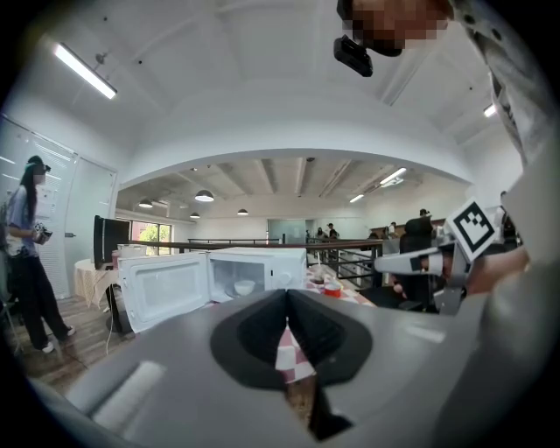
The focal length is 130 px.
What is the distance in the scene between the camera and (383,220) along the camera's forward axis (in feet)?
15.568

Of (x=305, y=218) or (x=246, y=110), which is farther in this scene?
(x=305, y=218)

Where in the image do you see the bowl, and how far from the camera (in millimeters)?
(245, 287), 551 millimeters

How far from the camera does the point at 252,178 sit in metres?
5.218

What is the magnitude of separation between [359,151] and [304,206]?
13.413 ft

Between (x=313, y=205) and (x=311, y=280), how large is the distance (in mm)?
4909

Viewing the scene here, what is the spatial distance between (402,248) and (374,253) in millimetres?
429

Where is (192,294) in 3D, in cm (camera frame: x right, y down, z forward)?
(-37.5, 30.1, 45.5)

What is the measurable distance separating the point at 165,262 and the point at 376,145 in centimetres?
232.7

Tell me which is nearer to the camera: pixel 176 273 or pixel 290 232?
pixel 176 273

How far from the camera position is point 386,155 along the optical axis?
4.577ft

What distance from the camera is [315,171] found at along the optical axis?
15.211 feet

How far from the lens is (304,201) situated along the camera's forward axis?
551.6cm

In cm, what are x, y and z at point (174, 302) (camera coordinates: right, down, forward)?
(-40.4, 30.1, 37.5)

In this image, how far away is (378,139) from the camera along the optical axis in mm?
1416

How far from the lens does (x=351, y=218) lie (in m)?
5.366

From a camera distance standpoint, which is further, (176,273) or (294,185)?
(294,185)

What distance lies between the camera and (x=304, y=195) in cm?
553.3
